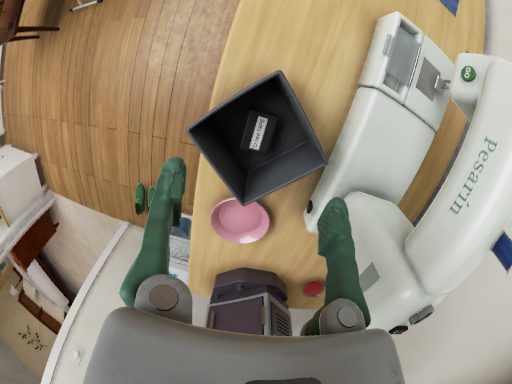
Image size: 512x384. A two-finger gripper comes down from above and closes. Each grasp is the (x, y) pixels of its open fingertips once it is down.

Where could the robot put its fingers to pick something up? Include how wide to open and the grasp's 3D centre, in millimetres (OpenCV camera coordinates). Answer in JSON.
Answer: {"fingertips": [[223, 93], [250, 140]], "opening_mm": 71, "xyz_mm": [-24, -94, 232]}

